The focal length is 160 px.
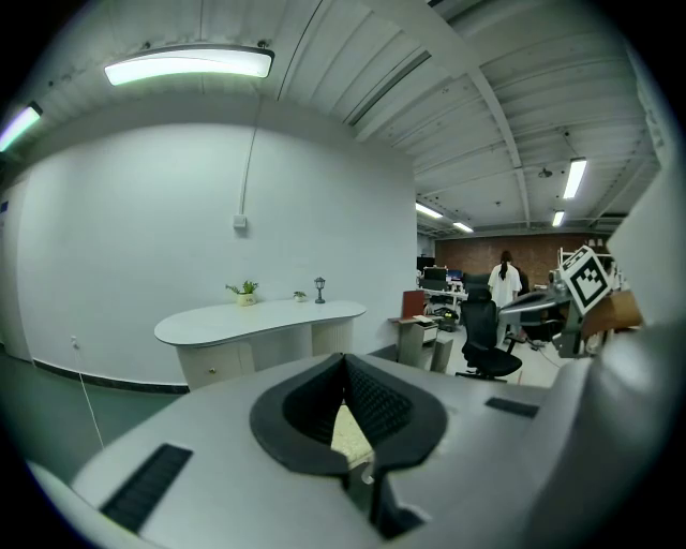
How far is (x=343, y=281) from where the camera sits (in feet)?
5.116

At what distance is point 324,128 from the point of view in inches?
53.16

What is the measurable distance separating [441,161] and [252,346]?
346.5 cm

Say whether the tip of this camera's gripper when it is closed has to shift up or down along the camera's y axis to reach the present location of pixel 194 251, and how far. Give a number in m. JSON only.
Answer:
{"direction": "up", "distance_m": 0.220}

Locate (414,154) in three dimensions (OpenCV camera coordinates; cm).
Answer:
(110.3, -185.0, 204.1)

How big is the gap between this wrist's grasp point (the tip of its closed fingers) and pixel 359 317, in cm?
163.5

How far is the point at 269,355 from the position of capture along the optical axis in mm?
1219

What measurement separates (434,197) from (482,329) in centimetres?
332.1

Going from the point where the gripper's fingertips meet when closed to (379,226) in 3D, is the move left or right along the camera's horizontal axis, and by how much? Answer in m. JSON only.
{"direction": "right", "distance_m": 0.414}

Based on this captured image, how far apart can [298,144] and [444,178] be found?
2.703m

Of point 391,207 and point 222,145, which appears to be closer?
point 222,145

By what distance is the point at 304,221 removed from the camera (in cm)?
133.5

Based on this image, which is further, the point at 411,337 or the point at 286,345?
the point at 411,337

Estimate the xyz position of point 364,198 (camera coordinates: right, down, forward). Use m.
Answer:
(0.240, -0.820, 1.646)

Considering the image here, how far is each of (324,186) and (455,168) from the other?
241.2 centimetres

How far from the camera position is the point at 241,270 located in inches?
43.42

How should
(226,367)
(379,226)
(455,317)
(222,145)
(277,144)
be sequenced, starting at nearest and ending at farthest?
(226,367)
(222,145)
(277,144)
(379,226)
(455,317)

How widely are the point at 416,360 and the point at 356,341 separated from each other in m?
0.789

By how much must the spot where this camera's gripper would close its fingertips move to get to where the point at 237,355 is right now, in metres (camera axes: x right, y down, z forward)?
(-0.520, 0.341, 0.547)

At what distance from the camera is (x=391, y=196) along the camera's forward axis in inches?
73.07

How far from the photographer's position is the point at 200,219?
0.924m

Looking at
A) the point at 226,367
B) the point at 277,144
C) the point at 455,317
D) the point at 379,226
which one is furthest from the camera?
the point at 455,317

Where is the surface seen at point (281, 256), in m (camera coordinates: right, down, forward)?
(-0.496, -0.144, 1.255)

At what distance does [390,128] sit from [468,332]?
8.539 feet

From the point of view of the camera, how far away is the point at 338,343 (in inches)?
38.91

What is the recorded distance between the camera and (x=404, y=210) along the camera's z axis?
198.1 cm
